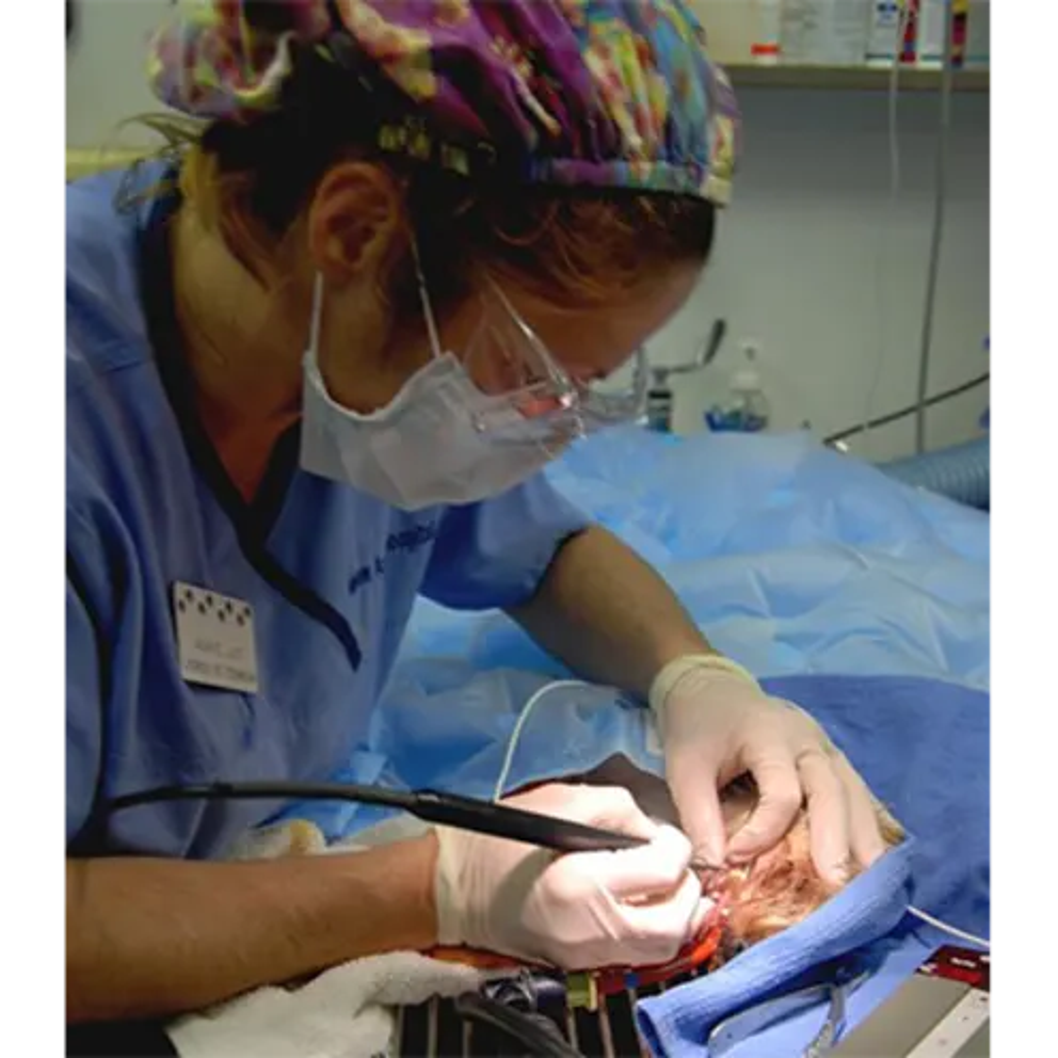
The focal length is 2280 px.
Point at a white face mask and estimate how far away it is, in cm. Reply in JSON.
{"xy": [417, 436], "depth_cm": 125.2}
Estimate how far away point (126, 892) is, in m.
1.154
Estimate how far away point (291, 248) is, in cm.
118.7
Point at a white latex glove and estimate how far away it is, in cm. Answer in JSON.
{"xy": [572, 888], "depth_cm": 122.7}
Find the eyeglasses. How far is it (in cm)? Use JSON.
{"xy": [534, 380], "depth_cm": 123.0}
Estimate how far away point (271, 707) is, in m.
1.275
